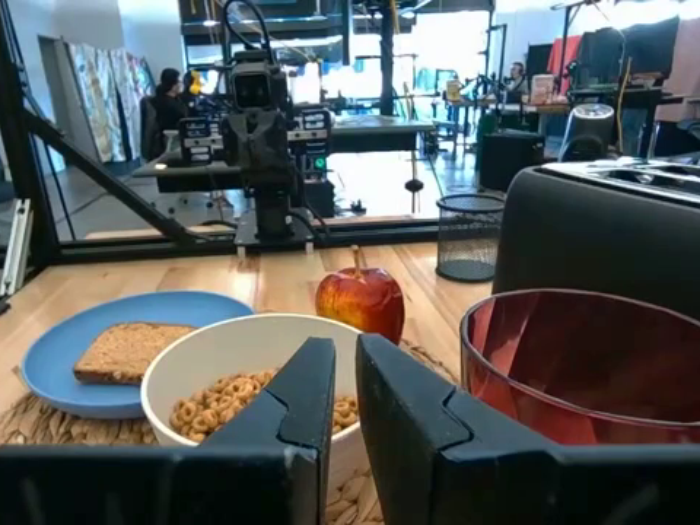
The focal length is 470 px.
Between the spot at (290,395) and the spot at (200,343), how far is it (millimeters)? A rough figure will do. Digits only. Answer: 269
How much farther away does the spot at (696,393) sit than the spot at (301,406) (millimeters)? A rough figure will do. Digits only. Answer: 110
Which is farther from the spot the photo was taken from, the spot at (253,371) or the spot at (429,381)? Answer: spot at (253,371)
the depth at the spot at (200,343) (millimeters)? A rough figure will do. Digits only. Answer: 321
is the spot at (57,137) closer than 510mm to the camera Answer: No
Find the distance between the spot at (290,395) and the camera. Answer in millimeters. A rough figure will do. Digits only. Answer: 71
